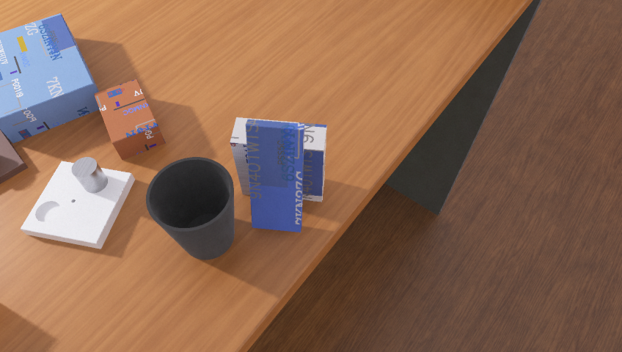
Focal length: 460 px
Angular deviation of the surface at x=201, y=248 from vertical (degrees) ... 8
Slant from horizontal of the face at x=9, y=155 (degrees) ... 0
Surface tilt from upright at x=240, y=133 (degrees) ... 90
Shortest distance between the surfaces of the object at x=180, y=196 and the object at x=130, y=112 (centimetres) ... 10.4
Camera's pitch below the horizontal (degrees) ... 57
